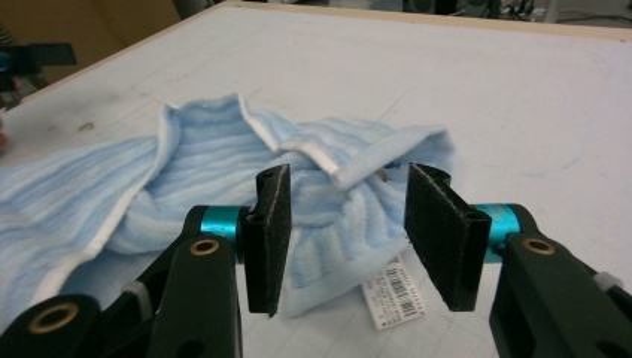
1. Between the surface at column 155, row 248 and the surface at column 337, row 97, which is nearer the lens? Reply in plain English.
The nearer one is the surface at column 155, row 248.
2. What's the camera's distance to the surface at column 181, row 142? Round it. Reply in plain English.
Around 26 cm.
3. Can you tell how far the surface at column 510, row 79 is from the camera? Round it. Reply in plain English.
The surface at column 510, row 79 sits about 27 cm away.
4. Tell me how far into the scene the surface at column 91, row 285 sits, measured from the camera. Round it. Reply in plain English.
I'd say 20 cm.
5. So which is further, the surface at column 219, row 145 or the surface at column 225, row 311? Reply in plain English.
Probably the surface at column 219, row 145.
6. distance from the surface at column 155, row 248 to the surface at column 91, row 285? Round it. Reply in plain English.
My estimate is 5 cm.
